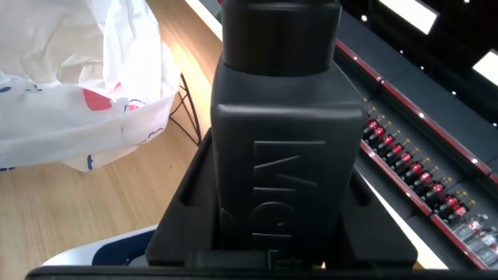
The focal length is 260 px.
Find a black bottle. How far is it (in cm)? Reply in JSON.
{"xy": [289, 117], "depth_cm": 5.7}
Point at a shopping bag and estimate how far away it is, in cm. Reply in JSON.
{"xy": [90, 72], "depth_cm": 30.6}
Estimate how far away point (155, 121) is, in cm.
22.1
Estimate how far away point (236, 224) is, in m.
0.074
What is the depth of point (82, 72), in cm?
30.7
